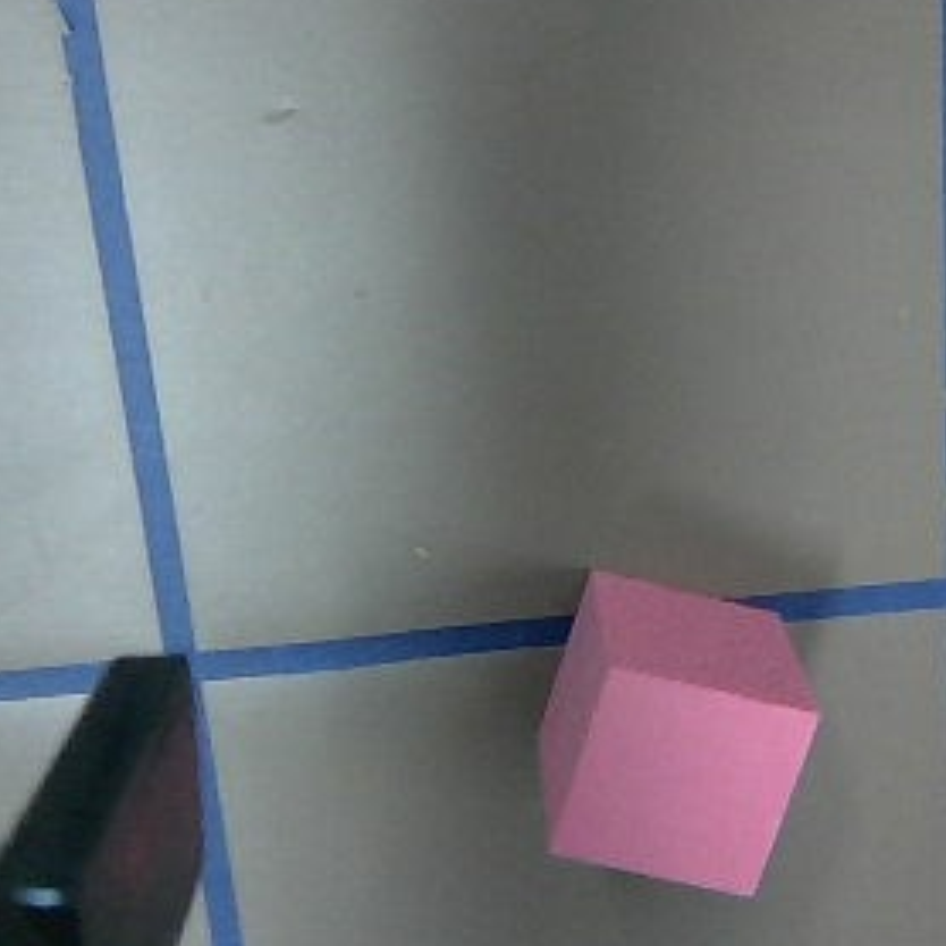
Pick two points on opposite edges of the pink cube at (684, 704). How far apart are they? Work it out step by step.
Actual span ≈ 7.8 cm
Opposite edges: (644, 872), (710, 601)
Span in pixels = sqrt((710 - 644)^2 + (872 - 601)^2) = 279 px
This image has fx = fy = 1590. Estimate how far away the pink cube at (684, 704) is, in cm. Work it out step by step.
Depth = focal length * actual span / span in pixels = 1590 * 7.8 / 279 = 44.5 cm
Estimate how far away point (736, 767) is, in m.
0.428
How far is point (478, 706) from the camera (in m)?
0.488
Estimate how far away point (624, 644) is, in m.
0.434
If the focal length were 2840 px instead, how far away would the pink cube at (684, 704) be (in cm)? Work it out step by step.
Depth = focal length * actual span / span in pixels = 2840 * 7.8 / 279 = 79.4 cm
